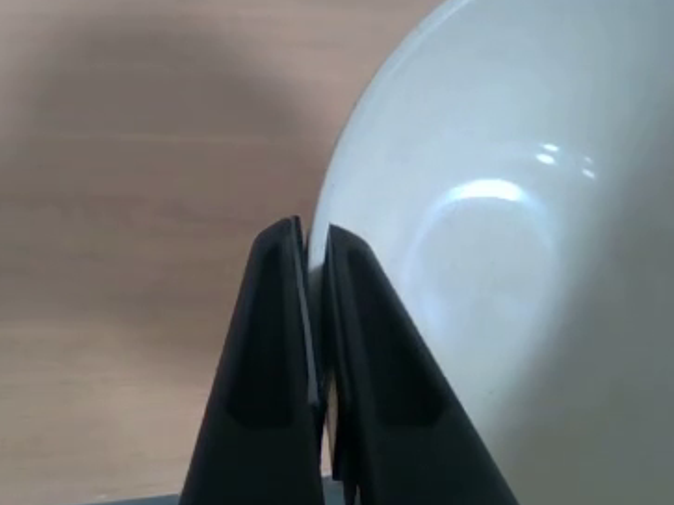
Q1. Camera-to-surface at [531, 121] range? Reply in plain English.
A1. Approximately 18.2 centimeters.

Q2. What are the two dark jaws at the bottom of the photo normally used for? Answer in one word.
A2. Gripping

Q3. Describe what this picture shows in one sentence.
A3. A black gripper has its two jaws on either side of the rim of a glossy white bowl, above a brown wood-look surface.

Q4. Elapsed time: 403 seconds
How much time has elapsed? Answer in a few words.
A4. 403 seconds

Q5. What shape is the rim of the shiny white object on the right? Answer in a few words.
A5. Curved and rounded

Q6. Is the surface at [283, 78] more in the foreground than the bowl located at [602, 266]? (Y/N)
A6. N

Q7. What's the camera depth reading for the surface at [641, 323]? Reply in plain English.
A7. It's about 19.8 centimeters away.

